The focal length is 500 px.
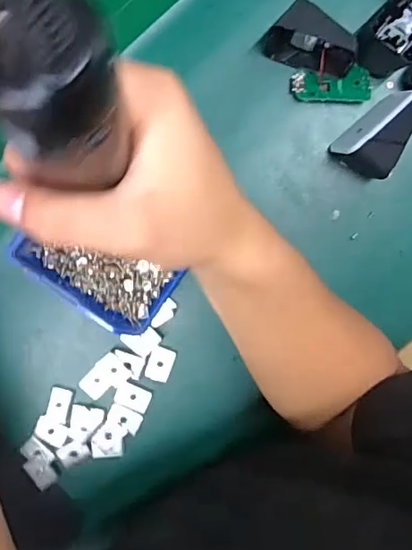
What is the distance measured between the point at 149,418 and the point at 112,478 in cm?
6.2

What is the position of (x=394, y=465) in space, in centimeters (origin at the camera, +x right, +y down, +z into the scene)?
(9.1, 9.2, 26.1)

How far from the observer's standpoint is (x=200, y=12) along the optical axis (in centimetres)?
41.4

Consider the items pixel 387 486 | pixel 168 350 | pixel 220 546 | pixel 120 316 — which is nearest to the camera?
pixel 387 486

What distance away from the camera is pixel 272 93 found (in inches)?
16.52

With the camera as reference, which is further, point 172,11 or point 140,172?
point 172,11

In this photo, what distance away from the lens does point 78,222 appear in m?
0.182

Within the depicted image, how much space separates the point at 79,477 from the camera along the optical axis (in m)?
0.447

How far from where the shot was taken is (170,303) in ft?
1.425

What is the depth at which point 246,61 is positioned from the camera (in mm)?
418

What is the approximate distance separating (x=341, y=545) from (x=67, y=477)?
0.283m

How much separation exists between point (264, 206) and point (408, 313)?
0.156m

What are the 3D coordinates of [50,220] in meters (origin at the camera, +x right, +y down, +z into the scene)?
(-0.058, -0.021, 0.179)

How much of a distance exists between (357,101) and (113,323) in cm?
27.0

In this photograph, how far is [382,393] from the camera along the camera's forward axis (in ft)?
1.070

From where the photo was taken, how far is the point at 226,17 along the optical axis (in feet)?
1.359

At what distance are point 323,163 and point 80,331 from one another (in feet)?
0.826

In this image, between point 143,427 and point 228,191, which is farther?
point 143,427

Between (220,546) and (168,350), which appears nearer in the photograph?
(220,546)

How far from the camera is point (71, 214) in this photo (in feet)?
0.592

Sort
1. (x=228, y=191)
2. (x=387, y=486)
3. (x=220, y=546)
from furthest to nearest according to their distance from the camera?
1. (x=220, y=546)
2. (x=387, y=486)
3. (x=228, y=191)

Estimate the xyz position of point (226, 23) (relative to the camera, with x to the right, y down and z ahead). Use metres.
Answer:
(0.016, -0.218, 0.415)

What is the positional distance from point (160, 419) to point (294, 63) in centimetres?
32.9
